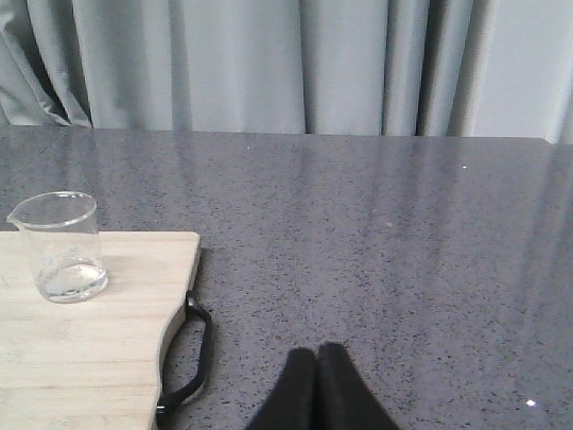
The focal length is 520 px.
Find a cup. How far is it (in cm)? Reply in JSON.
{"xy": [55, 222], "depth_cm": 33.6}
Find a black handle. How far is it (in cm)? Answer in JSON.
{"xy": [171, 401], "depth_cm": 28.8}
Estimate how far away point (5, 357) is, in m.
0.31
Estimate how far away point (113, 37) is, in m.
0.68
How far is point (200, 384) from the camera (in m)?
0.31
